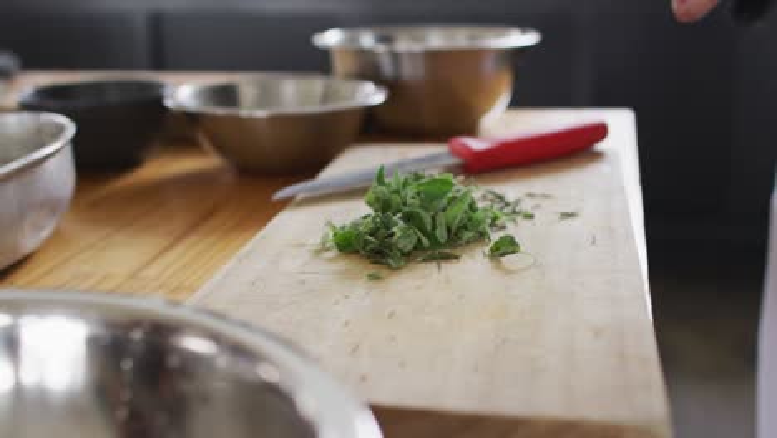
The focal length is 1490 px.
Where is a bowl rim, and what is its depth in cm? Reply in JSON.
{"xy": [376, 47], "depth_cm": 132.3}
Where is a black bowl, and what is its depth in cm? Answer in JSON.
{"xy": [105, 118], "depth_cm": 120.3}
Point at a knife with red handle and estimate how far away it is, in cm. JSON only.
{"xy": [469, 158], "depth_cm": 114.8}
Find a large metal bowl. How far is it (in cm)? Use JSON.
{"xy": [432, 72], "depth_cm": 130.3}
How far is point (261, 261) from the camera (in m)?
0.967
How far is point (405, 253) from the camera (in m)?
0.966
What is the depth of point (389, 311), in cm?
89.4
